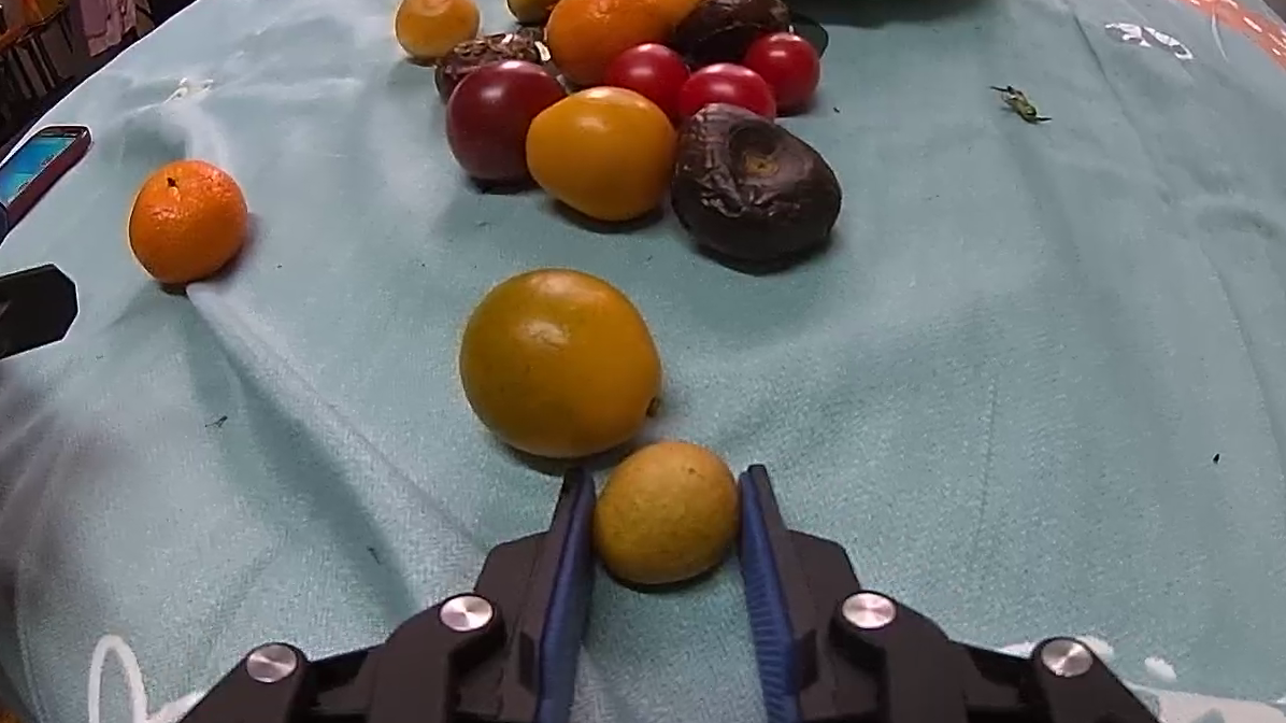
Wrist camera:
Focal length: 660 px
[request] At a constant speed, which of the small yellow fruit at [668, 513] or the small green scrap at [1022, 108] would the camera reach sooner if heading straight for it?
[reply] the small yellow fruit
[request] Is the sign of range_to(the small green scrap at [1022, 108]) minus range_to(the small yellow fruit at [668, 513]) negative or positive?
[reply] positive
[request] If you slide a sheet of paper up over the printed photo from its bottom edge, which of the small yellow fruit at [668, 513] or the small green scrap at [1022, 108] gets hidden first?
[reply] the small yellow fruit
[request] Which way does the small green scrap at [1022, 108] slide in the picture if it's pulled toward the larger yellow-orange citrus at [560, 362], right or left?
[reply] left
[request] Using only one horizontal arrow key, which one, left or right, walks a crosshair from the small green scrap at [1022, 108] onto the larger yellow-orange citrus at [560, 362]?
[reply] left
